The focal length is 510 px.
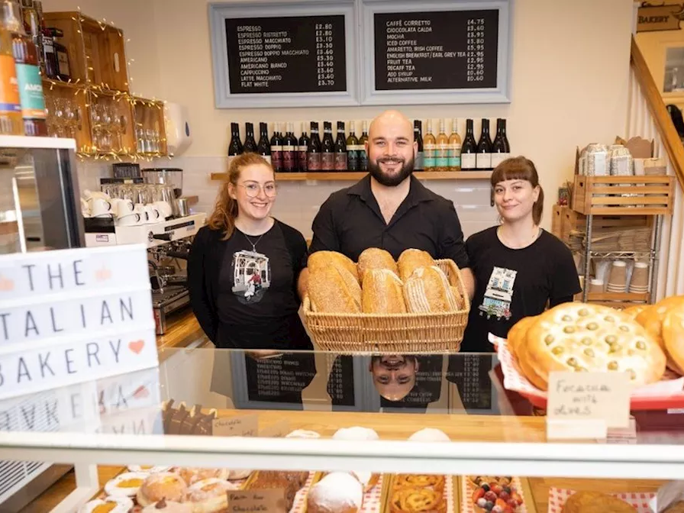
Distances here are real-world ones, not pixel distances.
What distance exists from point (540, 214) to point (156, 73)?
311 centimetres

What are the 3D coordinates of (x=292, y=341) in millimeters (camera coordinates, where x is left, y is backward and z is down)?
(202, -2212, 360)

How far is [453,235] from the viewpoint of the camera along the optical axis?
220 cm

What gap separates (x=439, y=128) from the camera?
3627mm

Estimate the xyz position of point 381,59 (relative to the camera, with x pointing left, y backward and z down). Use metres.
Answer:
(-0.29, -3.63, -1.39)

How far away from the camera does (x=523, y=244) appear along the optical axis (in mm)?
1972

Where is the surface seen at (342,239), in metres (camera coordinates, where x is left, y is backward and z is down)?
(-0.01, -2.25, -0.07)

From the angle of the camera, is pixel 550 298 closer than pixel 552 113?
Yes

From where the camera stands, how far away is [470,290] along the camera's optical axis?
74.7 inches

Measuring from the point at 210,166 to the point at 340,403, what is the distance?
3.26 meters

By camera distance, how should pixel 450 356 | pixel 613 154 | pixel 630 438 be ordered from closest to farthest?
pixel 630 438, pixel 450 356, pixel 613 154

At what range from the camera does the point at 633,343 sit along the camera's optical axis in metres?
0.79

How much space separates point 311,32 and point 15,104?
2.88 m

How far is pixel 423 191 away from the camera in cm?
227

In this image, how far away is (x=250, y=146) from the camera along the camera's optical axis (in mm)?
3919

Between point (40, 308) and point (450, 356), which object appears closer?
point (40, 308)

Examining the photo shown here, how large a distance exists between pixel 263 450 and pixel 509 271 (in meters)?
1.37

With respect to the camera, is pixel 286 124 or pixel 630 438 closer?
pixel 630 438

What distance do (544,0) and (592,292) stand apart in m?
2.03

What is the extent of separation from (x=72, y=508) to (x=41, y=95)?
3.14 ft

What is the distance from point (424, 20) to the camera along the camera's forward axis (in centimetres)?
353

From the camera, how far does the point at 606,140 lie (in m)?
3.48

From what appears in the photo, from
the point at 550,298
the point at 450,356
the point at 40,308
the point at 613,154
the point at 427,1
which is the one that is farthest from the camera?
the point at 427,1
